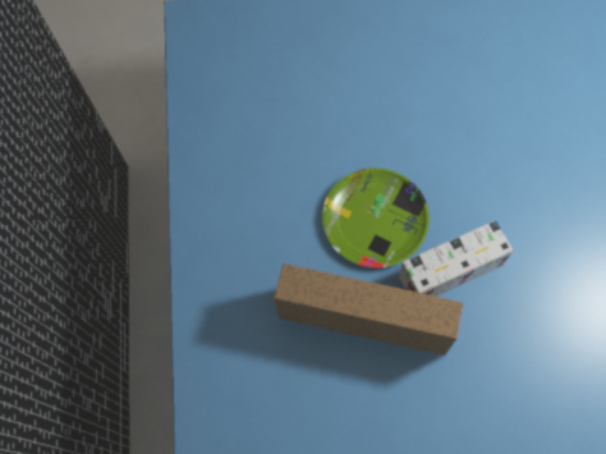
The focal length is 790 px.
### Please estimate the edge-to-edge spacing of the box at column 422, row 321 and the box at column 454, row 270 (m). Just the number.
0.011

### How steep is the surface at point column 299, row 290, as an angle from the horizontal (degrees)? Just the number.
0

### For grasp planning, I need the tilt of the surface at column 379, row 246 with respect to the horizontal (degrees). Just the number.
0

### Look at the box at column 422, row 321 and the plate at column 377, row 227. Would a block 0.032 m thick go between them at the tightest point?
Yes.

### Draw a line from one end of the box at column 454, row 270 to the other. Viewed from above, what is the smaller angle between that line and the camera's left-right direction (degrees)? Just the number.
24

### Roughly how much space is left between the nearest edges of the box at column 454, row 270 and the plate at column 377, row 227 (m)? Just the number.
0.014

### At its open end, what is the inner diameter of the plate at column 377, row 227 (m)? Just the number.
0.147

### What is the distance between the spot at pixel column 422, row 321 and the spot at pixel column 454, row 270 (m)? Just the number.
0.103

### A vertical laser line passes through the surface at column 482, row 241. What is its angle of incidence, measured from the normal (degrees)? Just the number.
0

